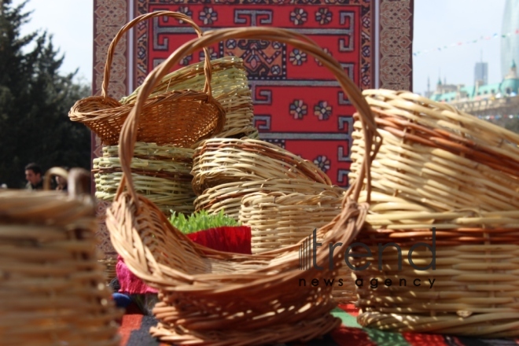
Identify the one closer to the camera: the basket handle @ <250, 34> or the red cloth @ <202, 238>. Between the red cloth @ <202, 238> and the basket handle @ <250, 34>, the nearer to the camera turns out to be the basket handle.
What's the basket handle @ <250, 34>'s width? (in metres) The estimated width of the basket handle @ <250, 34> is 0.305 metres.
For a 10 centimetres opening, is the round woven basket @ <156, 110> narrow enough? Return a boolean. false
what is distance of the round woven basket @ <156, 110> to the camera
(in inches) The depth of the round woven basket @ <156, 110> is 88.7 inches.
